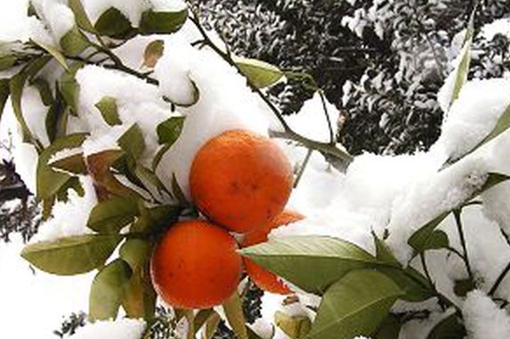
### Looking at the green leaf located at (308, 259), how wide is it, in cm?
about 3.0 centimeters

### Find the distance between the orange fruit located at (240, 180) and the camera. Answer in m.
about 0.785 meters

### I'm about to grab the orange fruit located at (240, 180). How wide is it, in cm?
about 6.7 centimeters

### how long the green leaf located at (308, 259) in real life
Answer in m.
about 0.075 meters

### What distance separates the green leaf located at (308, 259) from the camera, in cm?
about 67.8 centimeters

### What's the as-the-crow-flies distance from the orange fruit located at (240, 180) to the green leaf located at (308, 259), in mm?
about 125 millimeters

